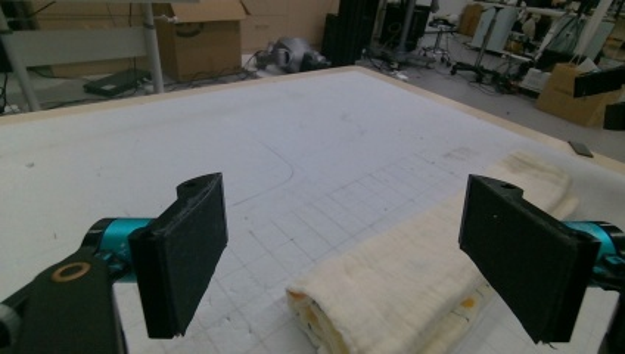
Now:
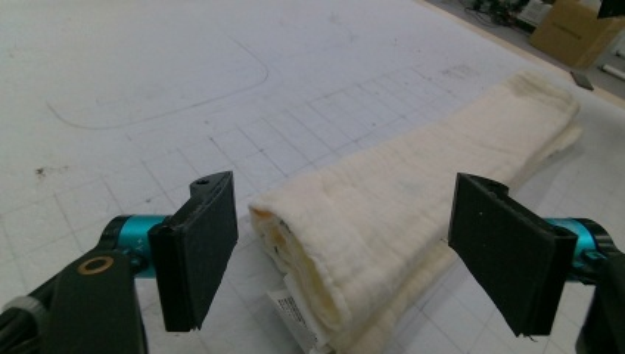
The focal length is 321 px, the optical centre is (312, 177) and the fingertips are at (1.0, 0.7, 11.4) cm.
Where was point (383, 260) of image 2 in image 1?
[399, 331]
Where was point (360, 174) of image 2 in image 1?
[375, 256]
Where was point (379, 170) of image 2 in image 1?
[391, 251]
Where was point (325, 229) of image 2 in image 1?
[348, 306]
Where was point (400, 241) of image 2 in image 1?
[412, 314]
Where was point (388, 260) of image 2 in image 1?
[403, 331]
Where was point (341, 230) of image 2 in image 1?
[362, 307]
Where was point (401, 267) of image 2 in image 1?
[415, 337]
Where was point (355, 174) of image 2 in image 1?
[371, 257]
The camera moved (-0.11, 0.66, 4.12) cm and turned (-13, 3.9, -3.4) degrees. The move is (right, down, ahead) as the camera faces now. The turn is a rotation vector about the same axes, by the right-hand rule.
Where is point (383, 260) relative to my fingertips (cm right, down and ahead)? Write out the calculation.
Match in image 1: (399, 331)
Lens distortion: small
With the camera's turn undone = (399, 331) rotated by (13, -3.9, 3.4) degrees = (364, 251)
Disparity in x = 364 - 383 = -19 px
Pixels from centre = 364 - 312 = 52 px
Depth = (focal length × move right - pixels from centre × move ahead) / disparity = (321 × (-0.11) - 52 × 4.12) / (-19) = (-35.31 - 214.24) / (-19) = -249.55 / (-19) = 13.1 cm
Right of the camera = (x - centre x) × depth / focal length = (383 - 312) × 13.1 / 321 = 2.9 cm
Down from the camera = (y - centre y) × depth / focal length = (260 - 177) × 13.1 / 321 = 3.4 cm
Offset = (right, down, depth) - fingertips = (2.9, 3.4, 13.1) - (1.0, 0.7, 11.4) = (1.9, 2.7, 1.7) cm
Between the fingers? no
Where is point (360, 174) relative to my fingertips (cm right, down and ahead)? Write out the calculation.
Match in image 1: (375, 256)
Lens distortion: small, but the point shifts too little to triangulate reliably
Estimated depth ≈ 16.9 cm
Right of the camera = (x - centre x) × depth / focal length = (360 - 312) × 16.9 / 321 = 2.5 cm
Down from the camera = (y - centre y) × depth / focal length = (174 - 177) × 16.9 / 321 = -0.2 cm
Offset = (right, down, depth) - fingertips = (2.5, -0.2, 16.9) - (1.0, 0.7, 11.4) = (1.5, -0.9, 5.5) cm
Between the fingers? no
